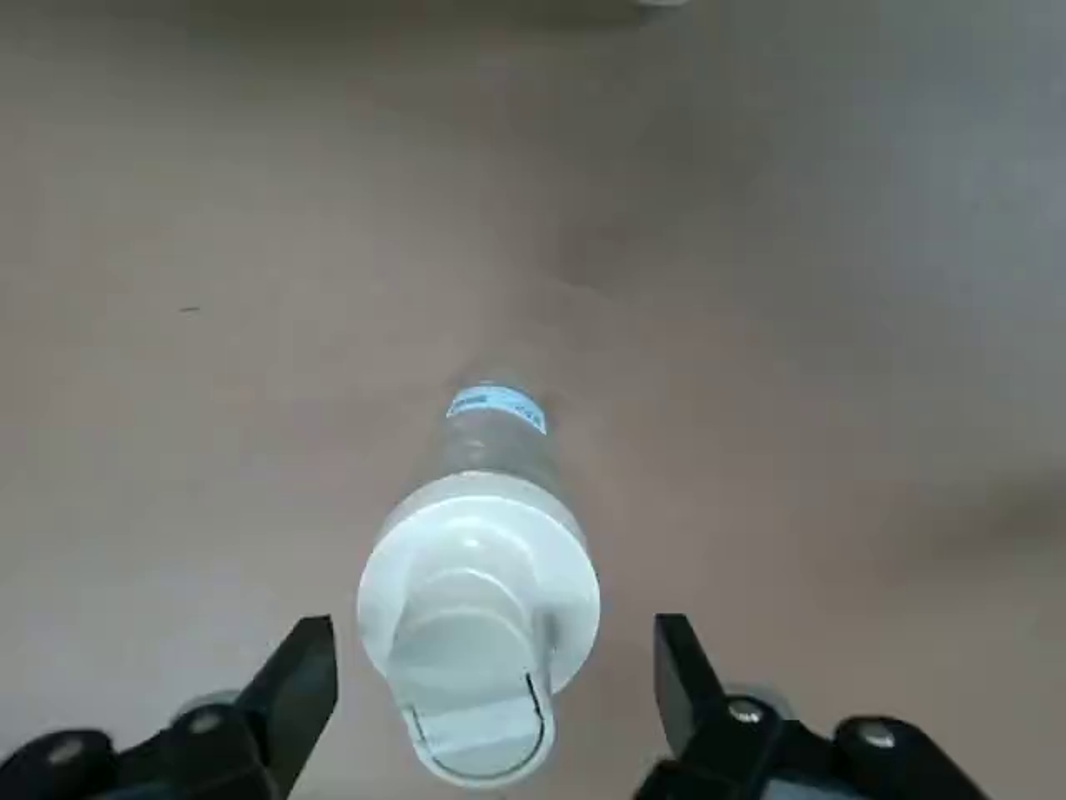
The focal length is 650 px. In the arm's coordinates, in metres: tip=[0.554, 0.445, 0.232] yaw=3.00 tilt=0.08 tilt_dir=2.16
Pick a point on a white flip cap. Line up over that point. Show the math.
White flip cap: pixel (480, 614)
Where the gripper would land: (499, 628)
Offset right in the picture ~ -0.003 m
Offset up in the picture ~ 0.022 m
Picture right, in the arm's axes = (cos(yaw), sin(yaw)) = (cos(3.00), sin(3.00)) = (-0.990, 0.141)
Picture up, in the arm's axes = (-sin(yaw), cos(yaw)) = (-0.141, -0.990)
Move = offset right * picture right + offset up * picture up = -0.003 * (-0.990, 0.141) + 0.022 * (-0.141, -0.990) = (0.000, -0.022) m
New position = tip + move = (0.554, 0.445) + (0.000, -0.022) = (0.554, 0.423) m
Distance to move = sqrt(0.000**2 + (-0.022)**2) = 0.022 m
Lined up already (within 0.02 m)? 0.022 >= 0.02, so no
